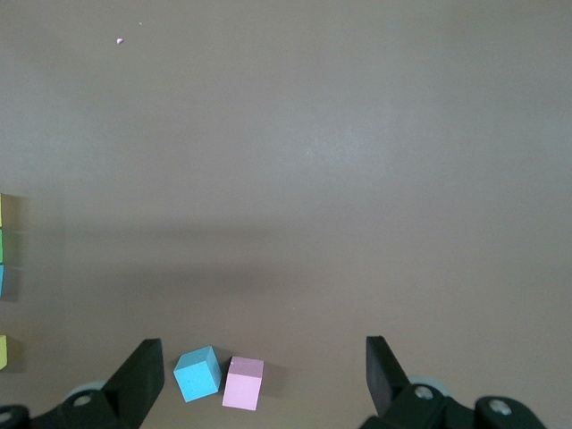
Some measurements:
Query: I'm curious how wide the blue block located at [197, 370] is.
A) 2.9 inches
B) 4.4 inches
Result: A
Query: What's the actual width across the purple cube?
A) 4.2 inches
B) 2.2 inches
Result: B
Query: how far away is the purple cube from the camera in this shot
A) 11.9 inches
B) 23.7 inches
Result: B
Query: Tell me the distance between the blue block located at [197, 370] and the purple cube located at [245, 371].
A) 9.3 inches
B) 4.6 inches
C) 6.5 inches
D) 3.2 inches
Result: D
